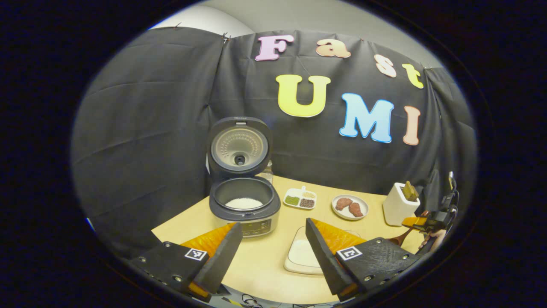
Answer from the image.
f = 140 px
Does pixel x=229, y=63 appear deeper in the image than pixel x=282, y=217? Return a boolean. True
how far away is pixel x=329, y=92 from the camera in this shot ~70.0 centimeters.
Let me know the depth of pixel x=315, y=125. ~78.4 centimeters.
Determine the distance from pixel x=213, y=149 to pixel x=319, y=247. ~46.2 centimeters.
Seen from the camera, which is farther off, pixel x=213, y=149 or pixel x=319, y=247? Pixel x=213, y=149.
